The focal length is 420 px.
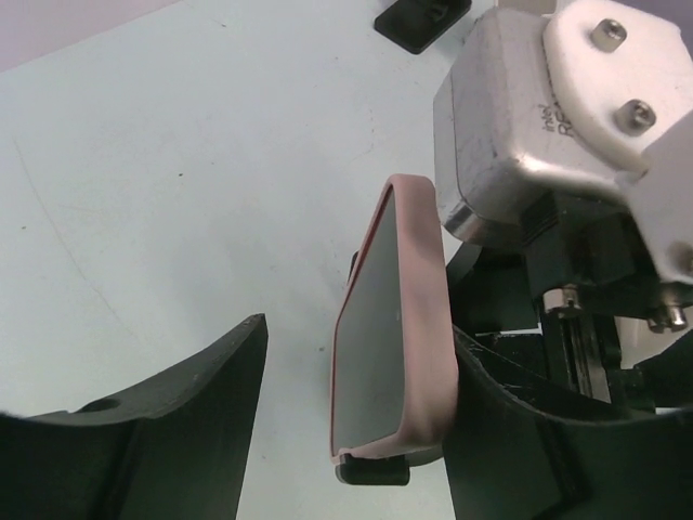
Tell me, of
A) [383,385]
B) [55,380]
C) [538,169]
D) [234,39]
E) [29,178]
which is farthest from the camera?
[234,39]

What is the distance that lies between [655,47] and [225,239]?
362mm

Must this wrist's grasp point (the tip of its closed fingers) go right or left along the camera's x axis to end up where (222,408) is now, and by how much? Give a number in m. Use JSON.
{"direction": "left", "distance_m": 0.028}

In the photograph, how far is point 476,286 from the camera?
0.156m

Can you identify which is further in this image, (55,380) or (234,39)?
(234,39)

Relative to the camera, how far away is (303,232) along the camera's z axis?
40.0cm

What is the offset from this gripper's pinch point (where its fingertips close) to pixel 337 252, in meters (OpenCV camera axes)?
(-0.010, -0.027, 0.244)

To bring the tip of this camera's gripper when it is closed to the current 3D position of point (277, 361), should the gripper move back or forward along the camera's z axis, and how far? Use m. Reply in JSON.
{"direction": "forward", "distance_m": 0.206}

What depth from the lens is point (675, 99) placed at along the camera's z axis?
2.79 inches

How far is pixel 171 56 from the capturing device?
0.477m

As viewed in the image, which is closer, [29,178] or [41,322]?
[41,322]

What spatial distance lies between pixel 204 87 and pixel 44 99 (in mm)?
169

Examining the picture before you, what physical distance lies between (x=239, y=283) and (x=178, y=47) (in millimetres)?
302

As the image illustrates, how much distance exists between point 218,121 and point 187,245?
14.3 cm

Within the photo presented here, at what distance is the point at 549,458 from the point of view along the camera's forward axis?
0.185 feet

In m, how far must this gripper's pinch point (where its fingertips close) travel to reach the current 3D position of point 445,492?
0.247

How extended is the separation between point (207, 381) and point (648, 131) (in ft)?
0.305

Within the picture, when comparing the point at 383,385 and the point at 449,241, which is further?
the point at 449,241

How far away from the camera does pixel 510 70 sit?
0.239 feet

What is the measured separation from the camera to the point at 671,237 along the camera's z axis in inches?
2.42

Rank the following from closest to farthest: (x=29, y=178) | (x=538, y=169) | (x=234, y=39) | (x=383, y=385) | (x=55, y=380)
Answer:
(x=538, y=169)
(x=383, y=385)
(x=55, y=380)
(x=29, y=178)
(x=234, y=39)

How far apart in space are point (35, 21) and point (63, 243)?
0.806ft

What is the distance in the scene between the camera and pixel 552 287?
2.79 inches

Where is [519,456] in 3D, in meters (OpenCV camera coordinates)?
(0.027, 0.030, 0.066)

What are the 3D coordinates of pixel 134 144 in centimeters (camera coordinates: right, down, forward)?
(-22.2, -12.2, 43.2)

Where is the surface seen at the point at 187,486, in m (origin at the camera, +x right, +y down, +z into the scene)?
(-0.031, 0.042, 0.080)

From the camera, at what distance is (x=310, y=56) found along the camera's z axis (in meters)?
0.482
